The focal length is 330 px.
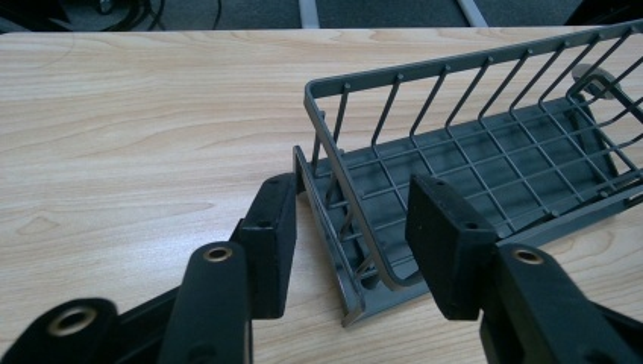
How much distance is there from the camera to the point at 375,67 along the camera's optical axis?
303 mm

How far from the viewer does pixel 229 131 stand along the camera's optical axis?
9.84 inches

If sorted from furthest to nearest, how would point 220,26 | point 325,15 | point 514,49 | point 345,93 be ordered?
point 325,15 > point 220,26 > point 514,49 > point 345,93

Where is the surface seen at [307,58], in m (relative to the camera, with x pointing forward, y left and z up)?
(0.299, 0.013, 0.113)

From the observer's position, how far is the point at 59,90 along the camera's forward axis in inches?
9.83

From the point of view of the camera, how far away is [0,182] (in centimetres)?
21.0

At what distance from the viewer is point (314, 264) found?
0.207 m

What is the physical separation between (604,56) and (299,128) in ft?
0.703

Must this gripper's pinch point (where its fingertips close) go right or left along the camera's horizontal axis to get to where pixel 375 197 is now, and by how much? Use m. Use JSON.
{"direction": "right", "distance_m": 0.024}

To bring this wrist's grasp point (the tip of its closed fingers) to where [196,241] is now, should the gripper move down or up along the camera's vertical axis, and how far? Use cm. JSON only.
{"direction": "down", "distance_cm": 3.0}

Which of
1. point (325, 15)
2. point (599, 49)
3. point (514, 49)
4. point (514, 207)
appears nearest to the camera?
point (514, 49)

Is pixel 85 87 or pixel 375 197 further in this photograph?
pixel 85 87

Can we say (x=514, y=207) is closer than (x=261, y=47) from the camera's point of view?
Yes

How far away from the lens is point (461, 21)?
1415 millimetres

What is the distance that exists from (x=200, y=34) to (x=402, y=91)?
0.190m

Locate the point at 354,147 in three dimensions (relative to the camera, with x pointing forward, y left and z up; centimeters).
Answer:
(25.6, -2.5, 2.7)

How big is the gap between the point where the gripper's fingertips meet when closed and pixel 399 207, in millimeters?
102

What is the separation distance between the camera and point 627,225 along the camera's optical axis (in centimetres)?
24.8

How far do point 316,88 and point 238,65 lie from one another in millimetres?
178

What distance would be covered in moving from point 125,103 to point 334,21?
1.229 m

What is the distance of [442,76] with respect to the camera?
0.541ft

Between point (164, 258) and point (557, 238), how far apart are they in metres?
0.266

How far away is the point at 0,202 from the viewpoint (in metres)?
0.204

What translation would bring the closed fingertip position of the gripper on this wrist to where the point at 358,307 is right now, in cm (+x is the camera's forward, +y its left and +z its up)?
(5.0, -0.9, -5.5)

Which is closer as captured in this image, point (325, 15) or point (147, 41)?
point (147, 41)

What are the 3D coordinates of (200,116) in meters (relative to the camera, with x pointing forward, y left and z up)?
(0.254, 0.093, 0.051)

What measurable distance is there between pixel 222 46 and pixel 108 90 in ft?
0.327
